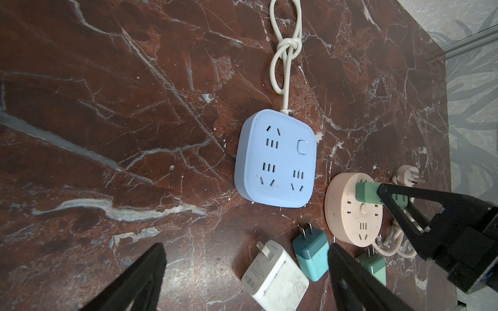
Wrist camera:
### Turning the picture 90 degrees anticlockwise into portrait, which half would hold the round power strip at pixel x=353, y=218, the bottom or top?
top

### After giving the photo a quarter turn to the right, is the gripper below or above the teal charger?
above

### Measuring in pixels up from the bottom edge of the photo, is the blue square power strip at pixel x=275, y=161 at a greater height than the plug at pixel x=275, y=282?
yes

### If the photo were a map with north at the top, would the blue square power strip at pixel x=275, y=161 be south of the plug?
no

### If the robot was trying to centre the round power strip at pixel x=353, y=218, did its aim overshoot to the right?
no

